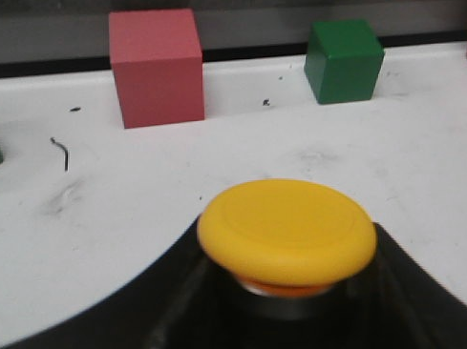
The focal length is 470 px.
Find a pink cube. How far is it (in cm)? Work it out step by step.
Pixel: (156, 50)
Opposite edges: (153, 11), (159, 124)
Span in the image = sqrt((159 - 153)^2 + (124 - 11)^2) = 113 px
Physical span ≈ 8.3 cm
Depth = focal length * physical span / span in the image = 470 * 8.3 / 113 = 34.5 cm
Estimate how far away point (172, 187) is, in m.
0.317
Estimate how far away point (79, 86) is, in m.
0.374
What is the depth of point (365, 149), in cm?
36.1
